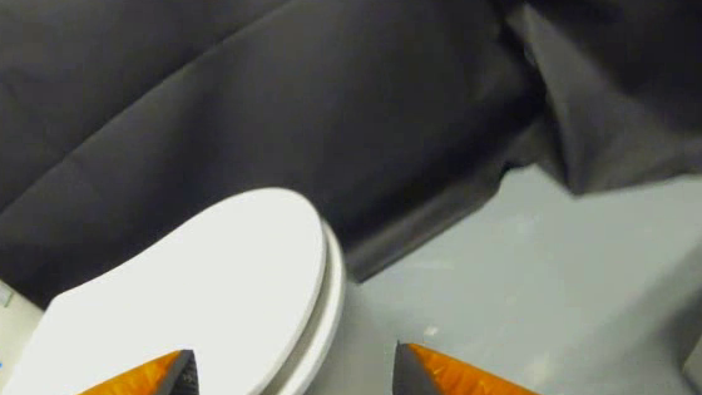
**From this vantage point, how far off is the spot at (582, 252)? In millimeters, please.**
Approx. 574 mm

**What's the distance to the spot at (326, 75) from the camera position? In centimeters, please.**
Approx. 73.1 cm

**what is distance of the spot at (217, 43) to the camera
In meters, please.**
Approx. 0.639 m

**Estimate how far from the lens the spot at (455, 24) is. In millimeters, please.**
Approx. 777 mm

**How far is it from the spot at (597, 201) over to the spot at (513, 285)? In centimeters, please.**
Approx. 24.3 cm

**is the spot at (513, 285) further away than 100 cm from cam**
No

